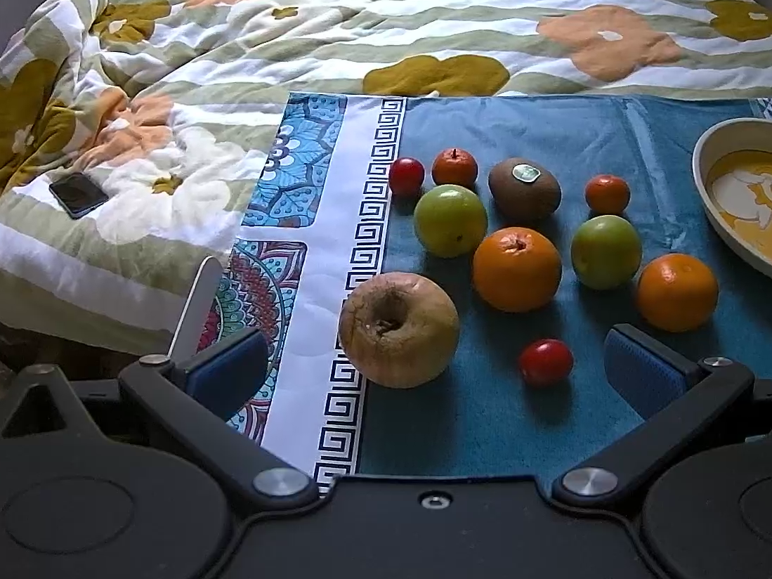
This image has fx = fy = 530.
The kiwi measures 51 mm across.
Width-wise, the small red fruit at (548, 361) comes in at 35 mm.
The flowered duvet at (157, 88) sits 990 mm from the camera.
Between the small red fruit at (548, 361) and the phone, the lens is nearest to the small red fruit.
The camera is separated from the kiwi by 404 mm.
